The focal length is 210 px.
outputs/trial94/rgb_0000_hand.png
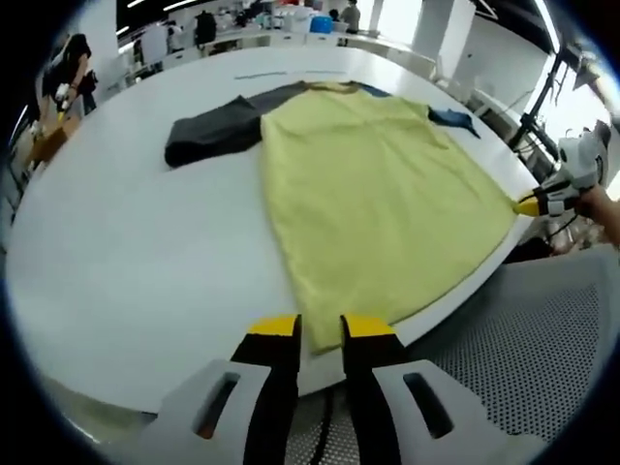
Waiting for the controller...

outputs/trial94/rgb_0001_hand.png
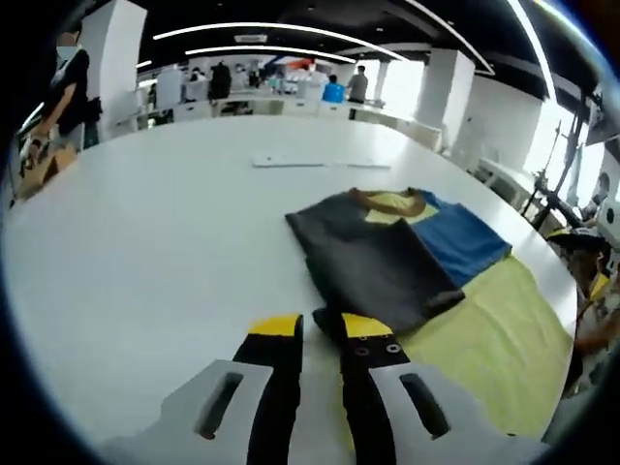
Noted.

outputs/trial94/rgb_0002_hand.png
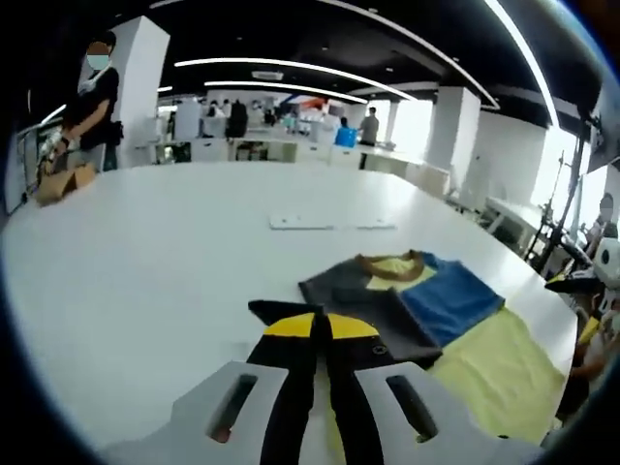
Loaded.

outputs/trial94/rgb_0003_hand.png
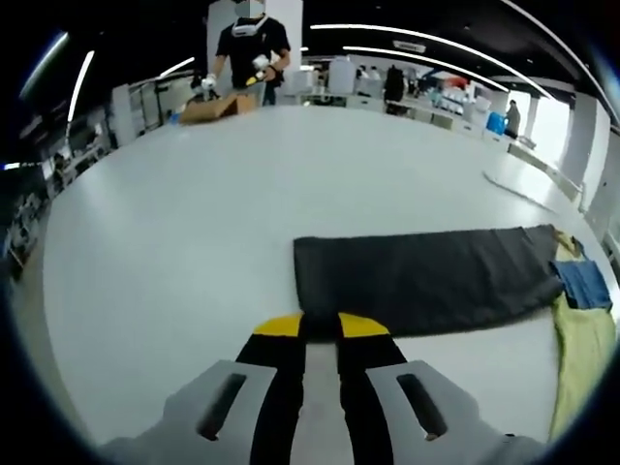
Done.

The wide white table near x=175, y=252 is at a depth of 17.2 cm.
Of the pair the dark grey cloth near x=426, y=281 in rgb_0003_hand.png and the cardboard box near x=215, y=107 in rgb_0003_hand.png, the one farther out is the cardboard box.
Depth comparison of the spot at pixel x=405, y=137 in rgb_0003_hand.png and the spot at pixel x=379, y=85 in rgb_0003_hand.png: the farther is the spot at pixel x=379, y=85 in rgb_0003_hand.png.
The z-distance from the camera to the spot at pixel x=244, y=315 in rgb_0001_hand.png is 13.3 cm.
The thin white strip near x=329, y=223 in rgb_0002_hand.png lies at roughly 43.8 cm from the camera.
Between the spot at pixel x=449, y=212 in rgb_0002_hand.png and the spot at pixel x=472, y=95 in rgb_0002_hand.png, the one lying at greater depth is the spot at pixel x=472, y=95 in rgb_0002_hand.png.
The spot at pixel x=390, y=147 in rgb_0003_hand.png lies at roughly 41.8 cm from the camera.
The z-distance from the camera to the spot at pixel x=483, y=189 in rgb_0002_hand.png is 346.6 cm.
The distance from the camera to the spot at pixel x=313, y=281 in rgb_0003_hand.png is 15.0 cm.
